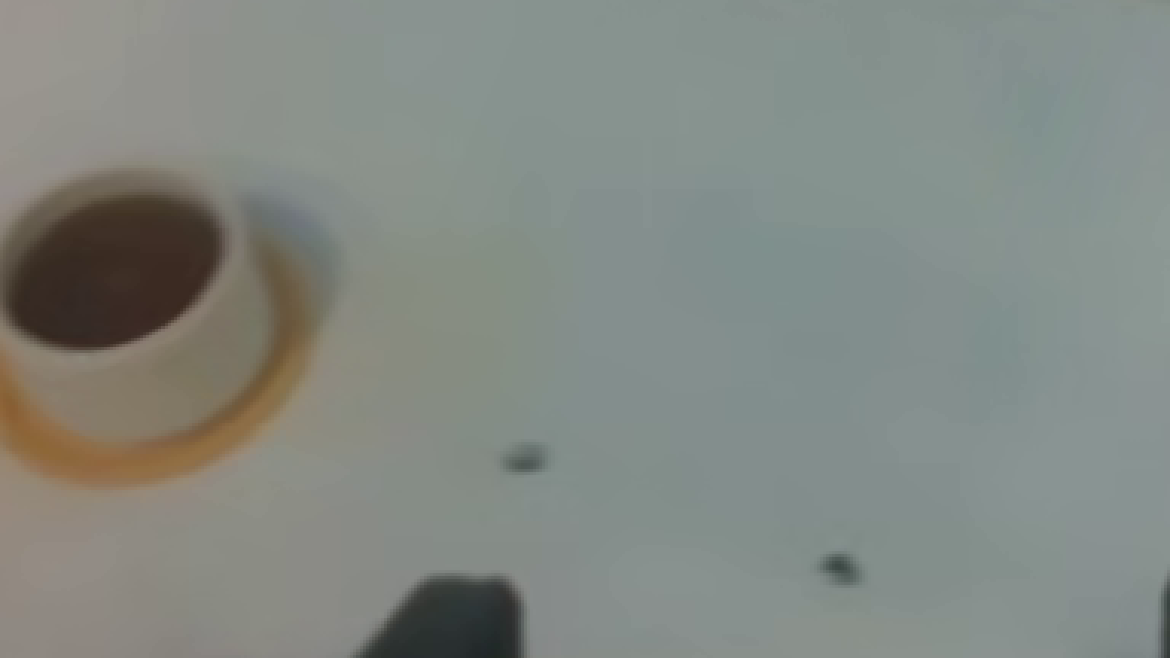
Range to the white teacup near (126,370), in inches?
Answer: Around 15.4 in.
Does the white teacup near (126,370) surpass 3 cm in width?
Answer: yes
